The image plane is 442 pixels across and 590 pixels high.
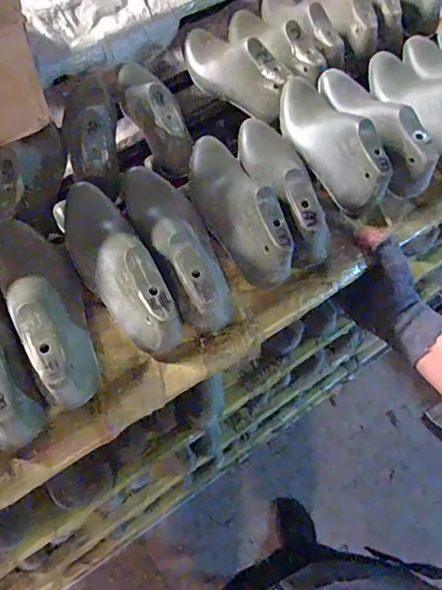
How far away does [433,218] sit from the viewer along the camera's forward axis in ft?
1.962

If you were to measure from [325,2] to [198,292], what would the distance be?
26.42 inches

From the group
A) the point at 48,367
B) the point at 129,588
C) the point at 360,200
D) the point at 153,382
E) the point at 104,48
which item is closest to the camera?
the point at 48,367

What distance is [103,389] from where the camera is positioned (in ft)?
1.501

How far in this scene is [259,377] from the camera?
0.710 m

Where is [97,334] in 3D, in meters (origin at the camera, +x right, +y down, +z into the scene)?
(-0.134, 0.042, 0.492)

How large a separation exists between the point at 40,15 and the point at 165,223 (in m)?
0.529

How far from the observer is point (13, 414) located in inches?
14.71

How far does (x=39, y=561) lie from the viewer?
74.2 centimetres

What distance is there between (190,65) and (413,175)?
0.436 m

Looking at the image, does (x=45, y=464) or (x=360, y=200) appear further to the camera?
(x=360, y=200)

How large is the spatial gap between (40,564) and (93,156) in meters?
0.653

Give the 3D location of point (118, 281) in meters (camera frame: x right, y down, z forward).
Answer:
(-0.103, -0.013, 0.456)

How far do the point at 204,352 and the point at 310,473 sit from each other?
1136 mm

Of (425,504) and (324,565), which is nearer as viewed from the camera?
(324,565)

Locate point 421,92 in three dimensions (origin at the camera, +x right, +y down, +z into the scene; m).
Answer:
(0.274, -0.278, 0.653)

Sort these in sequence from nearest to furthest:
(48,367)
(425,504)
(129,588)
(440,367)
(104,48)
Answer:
(48,367) < (440,367) < (104,48) < (129,588) < (425,504)

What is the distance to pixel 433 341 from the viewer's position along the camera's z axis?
0.526 metres

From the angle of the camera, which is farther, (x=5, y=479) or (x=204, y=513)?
(x=204, y=513)

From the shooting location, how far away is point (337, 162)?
58.6 cm

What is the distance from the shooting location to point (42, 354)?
1.288 feet

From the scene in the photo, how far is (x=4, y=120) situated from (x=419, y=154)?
20.55 inches

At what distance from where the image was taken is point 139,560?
1.277 m
